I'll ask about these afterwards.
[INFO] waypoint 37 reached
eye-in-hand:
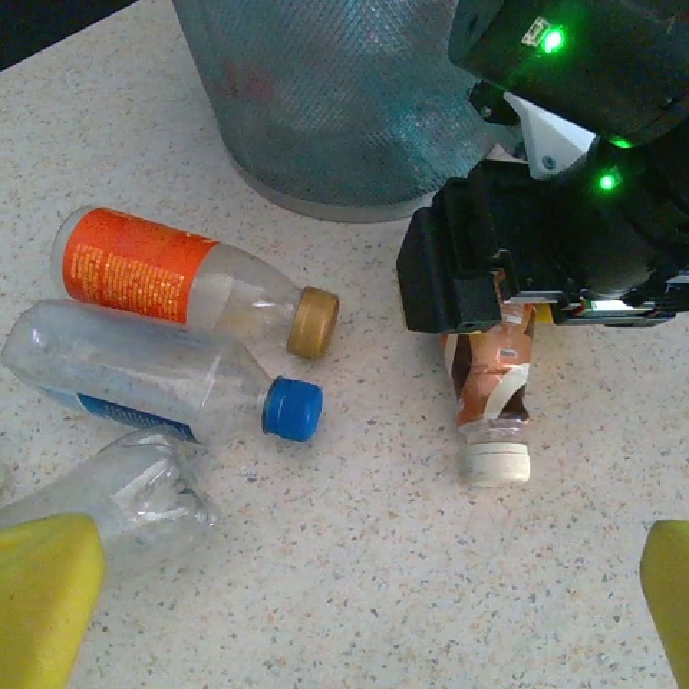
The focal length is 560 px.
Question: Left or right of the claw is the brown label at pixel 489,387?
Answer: Right.

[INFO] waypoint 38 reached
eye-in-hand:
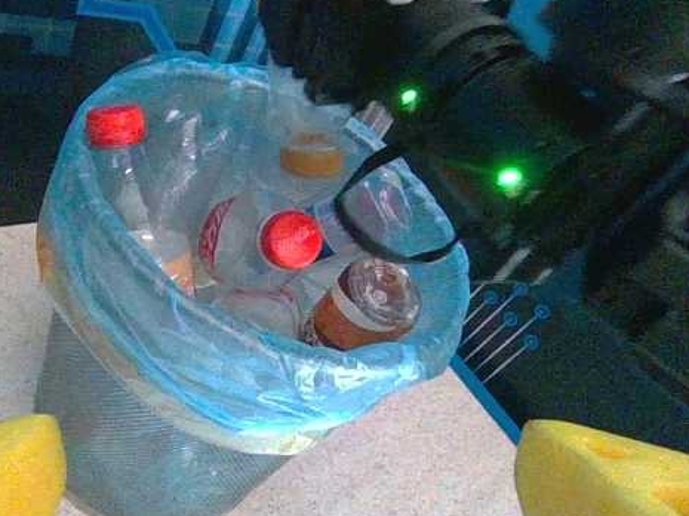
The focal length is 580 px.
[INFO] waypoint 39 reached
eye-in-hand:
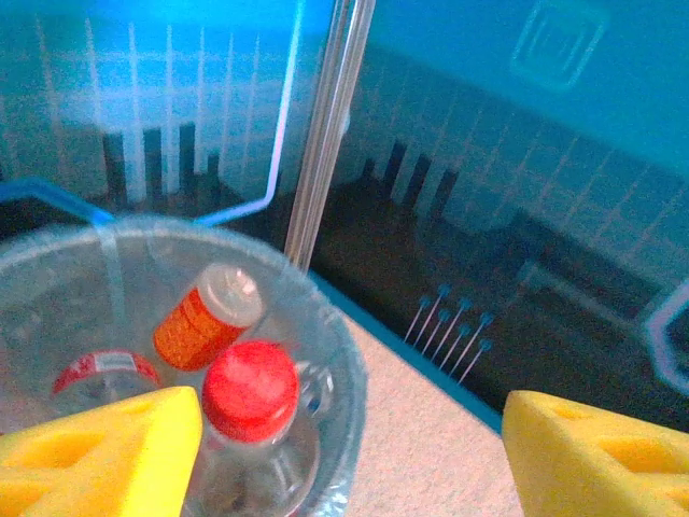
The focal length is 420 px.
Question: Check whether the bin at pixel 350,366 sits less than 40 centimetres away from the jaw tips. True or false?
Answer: True.

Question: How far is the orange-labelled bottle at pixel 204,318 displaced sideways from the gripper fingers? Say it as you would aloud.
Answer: Left eleven centimetres.

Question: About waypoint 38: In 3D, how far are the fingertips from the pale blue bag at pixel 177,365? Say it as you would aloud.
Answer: Twenty centimetres.

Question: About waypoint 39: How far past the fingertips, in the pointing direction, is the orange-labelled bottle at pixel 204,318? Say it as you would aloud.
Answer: Nineteen centimetres.

